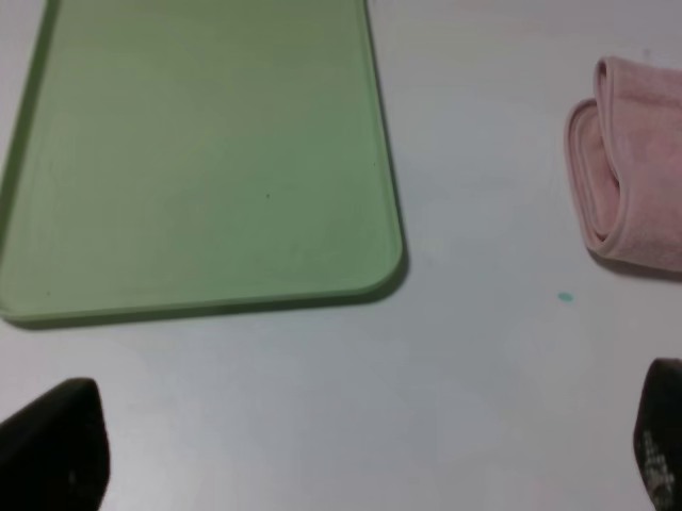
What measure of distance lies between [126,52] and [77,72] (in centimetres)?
4.1

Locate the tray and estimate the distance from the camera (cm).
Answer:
[192,160], 46.2 cm

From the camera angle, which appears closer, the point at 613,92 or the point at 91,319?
the point at 91,319

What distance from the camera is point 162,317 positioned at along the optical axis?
15.62 inches

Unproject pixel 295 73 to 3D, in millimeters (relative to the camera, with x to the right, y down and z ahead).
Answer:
(-34, -141, 509)

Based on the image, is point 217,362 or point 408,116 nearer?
point 217,362

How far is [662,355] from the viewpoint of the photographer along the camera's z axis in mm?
381

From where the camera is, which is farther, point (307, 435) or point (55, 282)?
point (55, 282)

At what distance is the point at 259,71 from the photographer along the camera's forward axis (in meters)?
0.511

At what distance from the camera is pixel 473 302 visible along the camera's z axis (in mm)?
401

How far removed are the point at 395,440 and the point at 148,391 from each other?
142mm

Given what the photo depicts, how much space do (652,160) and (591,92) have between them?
0.096 metres

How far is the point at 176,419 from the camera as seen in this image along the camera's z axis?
14.24 inches

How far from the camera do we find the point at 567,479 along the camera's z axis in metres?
0.343

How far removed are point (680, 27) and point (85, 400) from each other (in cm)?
58.1

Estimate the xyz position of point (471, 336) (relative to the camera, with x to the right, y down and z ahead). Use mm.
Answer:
(79, 50, 388)

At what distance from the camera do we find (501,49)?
1.730 feet

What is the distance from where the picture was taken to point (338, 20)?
0.543m
